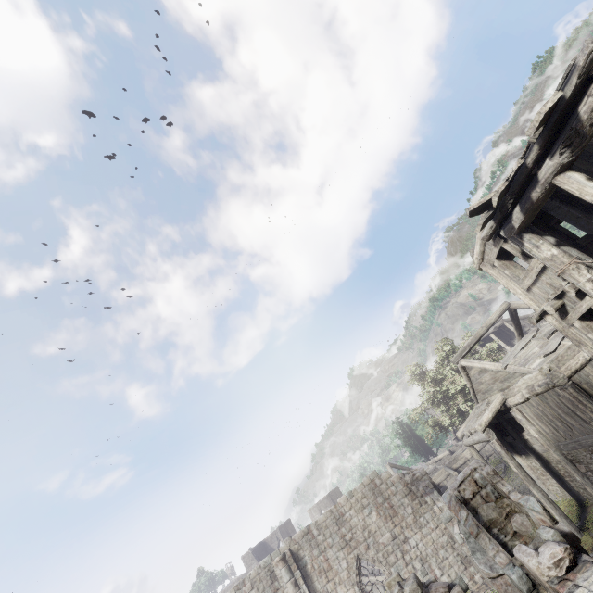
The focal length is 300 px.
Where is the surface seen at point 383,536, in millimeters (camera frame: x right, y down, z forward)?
(5191, 14351, 17766)

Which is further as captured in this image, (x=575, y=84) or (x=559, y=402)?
(x=559, y=402)

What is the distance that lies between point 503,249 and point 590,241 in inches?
133

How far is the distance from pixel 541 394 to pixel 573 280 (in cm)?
786

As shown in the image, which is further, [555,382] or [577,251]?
[555,382]

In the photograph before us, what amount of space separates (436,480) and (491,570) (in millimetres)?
29327

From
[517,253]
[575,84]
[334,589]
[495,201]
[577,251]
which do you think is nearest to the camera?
[575,84]

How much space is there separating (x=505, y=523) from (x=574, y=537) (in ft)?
3.83

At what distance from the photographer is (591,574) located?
4.18 m

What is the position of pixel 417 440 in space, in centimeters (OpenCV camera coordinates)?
(1863, 2220, 4569)

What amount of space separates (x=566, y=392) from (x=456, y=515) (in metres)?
8.85

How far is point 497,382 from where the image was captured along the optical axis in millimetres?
15859

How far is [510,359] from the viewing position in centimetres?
1439

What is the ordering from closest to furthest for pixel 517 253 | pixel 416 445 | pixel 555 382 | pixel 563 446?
pixel 517 253, pixel 555 382, pixel 563 446, pixel 416 445

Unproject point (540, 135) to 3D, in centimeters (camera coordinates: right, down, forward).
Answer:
(539, -355, 655)

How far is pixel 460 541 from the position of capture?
46.3 ft

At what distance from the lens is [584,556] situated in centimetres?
454

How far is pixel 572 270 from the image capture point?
7945 mm

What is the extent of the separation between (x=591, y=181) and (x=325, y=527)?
844 inches

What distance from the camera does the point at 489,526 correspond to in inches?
245

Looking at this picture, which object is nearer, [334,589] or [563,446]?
[563,446]

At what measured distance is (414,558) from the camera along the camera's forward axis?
55.7 ft

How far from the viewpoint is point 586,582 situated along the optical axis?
13.6 feet
